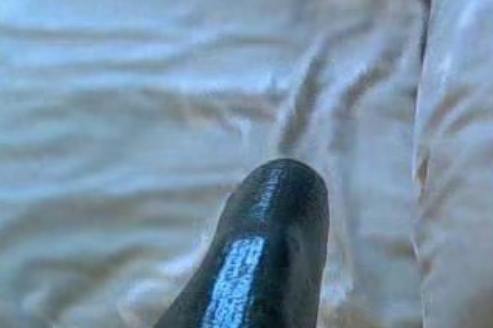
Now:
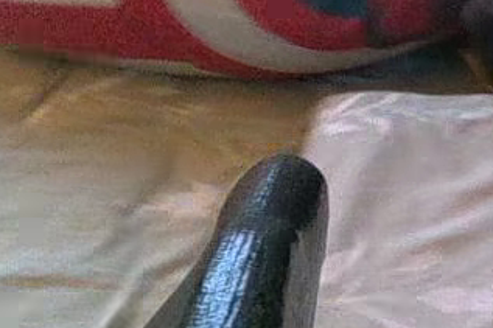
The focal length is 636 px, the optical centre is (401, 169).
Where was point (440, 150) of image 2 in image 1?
out of view
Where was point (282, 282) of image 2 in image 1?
on the gripper
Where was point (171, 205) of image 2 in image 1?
[335, 1]
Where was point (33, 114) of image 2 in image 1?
out of view
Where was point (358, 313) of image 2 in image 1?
out of view
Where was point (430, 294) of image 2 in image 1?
out of view
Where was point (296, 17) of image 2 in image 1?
out of view
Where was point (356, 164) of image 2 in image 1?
out of view
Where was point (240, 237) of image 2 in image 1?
on the gripper
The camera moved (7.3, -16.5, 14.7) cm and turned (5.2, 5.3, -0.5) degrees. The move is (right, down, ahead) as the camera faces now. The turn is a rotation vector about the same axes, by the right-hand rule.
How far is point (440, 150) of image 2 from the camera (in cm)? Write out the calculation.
Same point in image 1: out of view, so can't triangulate
Estimated depth ≈ 53.9 cm
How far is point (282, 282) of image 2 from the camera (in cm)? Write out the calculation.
Same point in image 1: it moves with the camera, so can't triangulate
Estimated depth ≈ 6.9 cm
